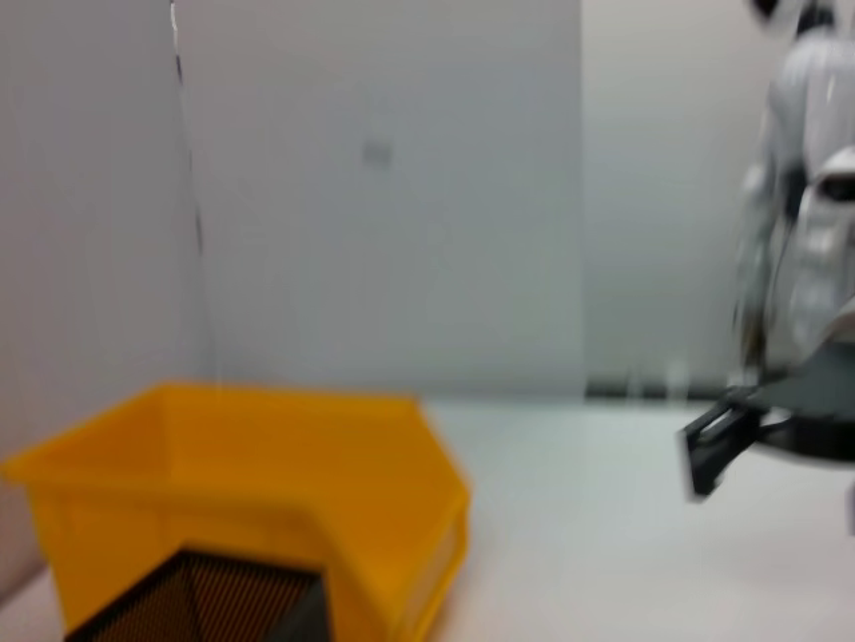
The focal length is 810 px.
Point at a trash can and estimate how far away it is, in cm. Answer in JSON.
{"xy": [269, 496], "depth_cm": 37.1}
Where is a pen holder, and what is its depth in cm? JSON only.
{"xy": [202, 603], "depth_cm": 35.5}
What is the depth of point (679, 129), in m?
2.413
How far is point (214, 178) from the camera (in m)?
0.834
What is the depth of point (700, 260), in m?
2.480
